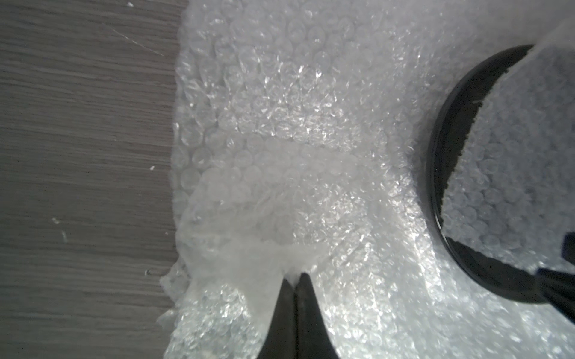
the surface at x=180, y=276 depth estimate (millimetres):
132
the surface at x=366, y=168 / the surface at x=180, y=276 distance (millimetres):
138
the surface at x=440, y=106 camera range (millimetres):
129
